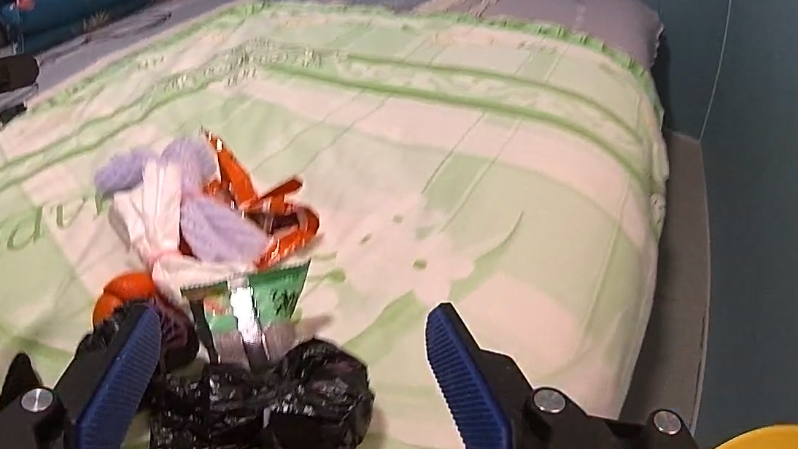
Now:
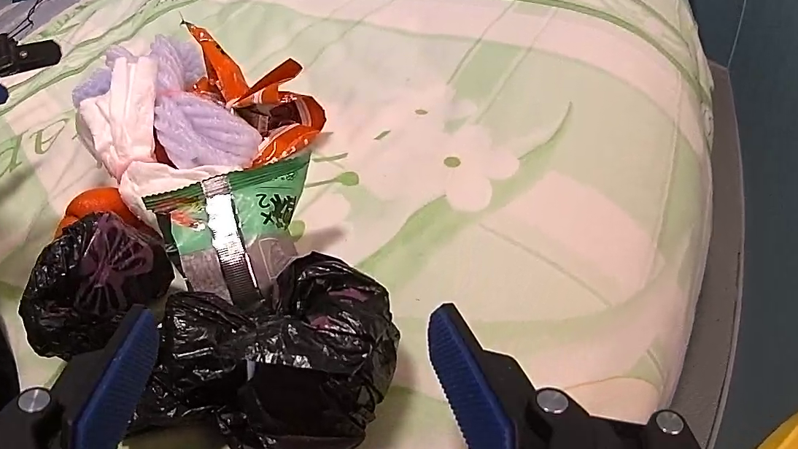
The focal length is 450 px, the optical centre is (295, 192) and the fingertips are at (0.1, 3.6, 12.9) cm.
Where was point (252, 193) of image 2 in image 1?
[267, 289]
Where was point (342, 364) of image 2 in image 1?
[335, 413]
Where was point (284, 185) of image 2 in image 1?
[291, 284]
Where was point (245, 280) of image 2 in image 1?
[261, 355]
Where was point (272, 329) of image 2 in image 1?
[286, 389]
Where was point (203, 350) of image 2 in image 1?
[233, 404]
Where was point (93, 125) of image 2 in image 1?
[127, 218]
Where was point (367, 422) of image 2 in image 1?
out of view
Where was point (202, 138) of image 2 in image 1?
[221, 238]
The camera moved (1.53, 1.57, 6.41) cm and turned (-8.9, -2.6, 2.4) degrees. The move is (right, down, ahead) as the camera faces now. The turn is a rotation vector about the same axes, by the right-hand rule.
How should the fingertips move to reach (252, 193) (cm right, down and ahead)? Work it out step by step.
In image 1: (267, 289)
Lens distortion: small
Without the rotation = (267, 289) rotated by (8.9, 2.6, -2.4) degrees = (290, 218)
Parallax in x = 290 − 252 = 38 px
Pixels from centre = 290 − 295 = -5 px
Depth = (focal length × move right − pixels from centre × move ahead) / parallax = (450 × 1.53 − (-5) × 6.41) / 38 = (688.5 − (-32.05)) / 38 = 720.55 / 38 = 19.0 cm
Right of the camera = (x − centre x) × depth / focal length = (252 − 295) × 19.0 / 450 = -1.8 cm
Down from the camera = (y − centre y) × depth / focal length = (193 − 192) × 19.0 / 450 = 0.0 cm
Offset = (right, down, depth) − fingertips = (-1.8, 0.0, 19.0) − (0.1, 3.6, 12.9) = (-1.9, -3.6, 6.1) cm
Is that point where the fingertips would close? no
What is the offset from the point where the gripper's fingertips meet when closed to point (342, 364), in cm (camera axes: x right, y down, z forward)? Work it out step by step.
In image 1: (335, 413)
Lens distortion: too large to triangulate
Estimated depth ≈ 12.4 cm
Right of the camera ≈ 1.4 cm
Down from the camera ≈ 5.0 cm
Offset = (right, down, depth) − fingertips = (1.4, 5.0, 12.4) − (0.1, 3.6, 12.9) = (1.3, 1.4, -0.5) cm
Is that point where the fingertips would close? maybe
